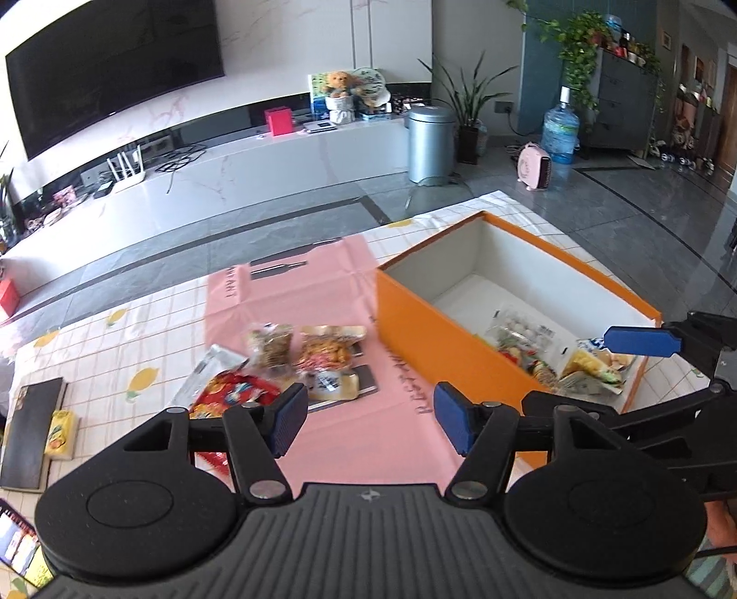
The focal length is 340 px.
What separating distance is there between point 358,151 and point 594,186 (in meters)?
1.533

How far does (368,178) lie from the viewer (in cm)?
180.0

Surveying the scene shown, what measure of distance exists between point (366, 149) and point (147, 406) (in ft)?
5.426

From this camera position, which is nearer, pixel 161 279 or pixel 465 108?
pixel 161 279

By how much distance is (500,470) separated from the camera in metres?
0.066

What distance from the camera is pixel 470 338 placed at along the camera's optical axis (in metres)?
0.300

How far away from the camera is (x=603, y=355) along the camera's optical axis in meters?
0.340

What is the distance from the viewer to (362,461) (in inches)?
13.05

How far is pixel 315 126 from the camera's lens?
1.618 m

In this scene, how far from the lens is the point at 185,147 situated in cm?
154.3

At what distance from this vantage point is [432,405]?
14.79 inches

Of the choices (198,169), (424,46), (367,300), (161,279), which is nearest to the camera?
(367,300)

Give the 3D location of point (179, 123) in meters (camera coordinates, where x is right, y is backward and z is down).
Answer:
(-0.996, -1.411, -0.973)

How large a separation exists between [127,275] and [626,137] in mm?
3808

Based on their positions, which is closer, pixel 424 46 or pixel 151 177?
pixel 151 177

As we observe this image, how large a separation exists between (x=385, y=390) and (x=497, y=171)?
1917 mm

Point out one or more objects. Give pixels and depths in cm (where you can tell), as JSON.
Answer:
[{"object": "orange-filled pack", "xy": [330, 350], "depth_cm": 41.0}, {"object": "orange box", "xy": [415, 332], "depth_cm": 37.0}, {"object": "small yellow carton", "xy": [60, 433]}, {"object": "pale packet", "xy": [330, 385], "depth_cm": 39.3}, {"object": "metal bin", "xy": [431, 143], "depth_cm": 156.8}, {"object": "pink mat", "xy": [300, 295], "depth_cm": 51.6}]

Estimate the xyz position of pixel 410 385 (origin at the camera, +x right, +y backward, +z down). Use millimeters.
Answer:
(48, -396, 90)
